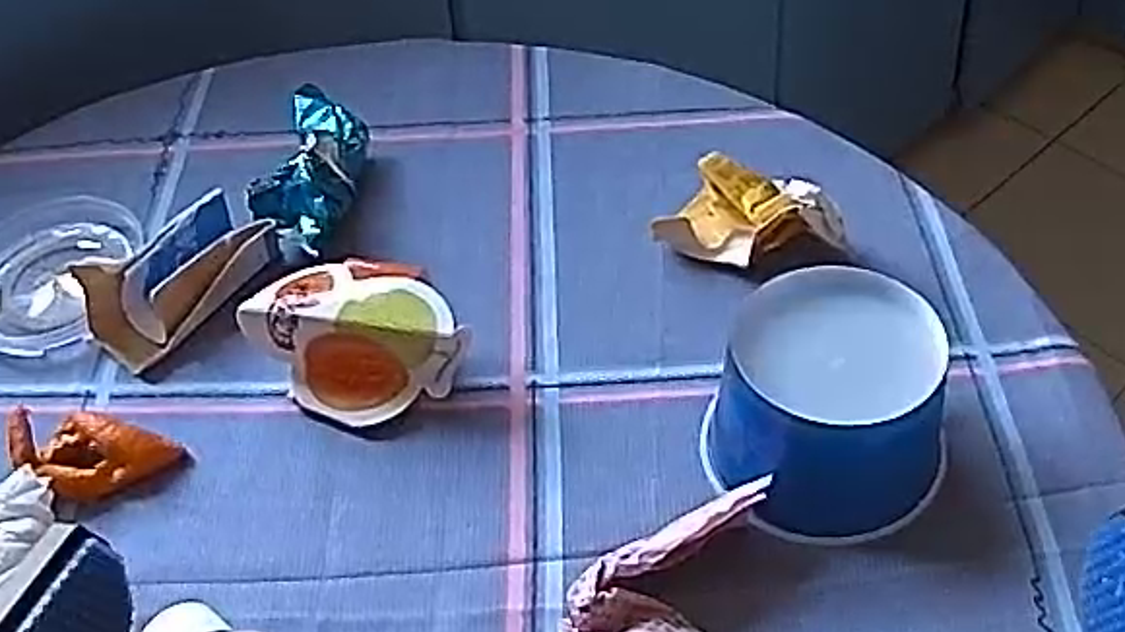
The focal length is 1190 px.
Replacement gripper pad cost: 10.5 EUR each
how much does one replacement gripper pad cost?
10.5 EUR

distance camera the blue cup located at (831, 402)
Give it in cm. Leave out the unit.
35.2

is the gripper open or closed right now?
Can't say for sure, since the gripper's jaws aren't clearly visible in this shot.

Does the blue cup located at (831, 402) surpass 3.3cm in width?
Yep

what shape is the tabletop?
The tabletop has a rounded edge, so it looks round or oval.

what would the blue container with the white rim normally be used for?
It's normally used for holding food or drink.

